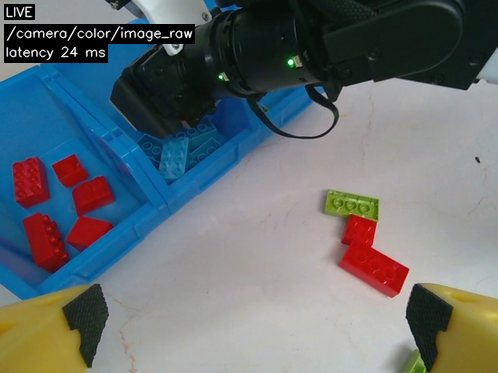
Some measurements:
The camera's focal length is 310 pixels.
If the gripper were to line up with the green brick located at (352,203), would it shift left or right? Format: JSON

{"estimate": "right"}

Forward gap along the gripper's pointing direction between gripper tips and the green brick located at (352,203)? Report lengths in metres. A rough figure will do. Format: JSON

{"estimate_m": 0.26}

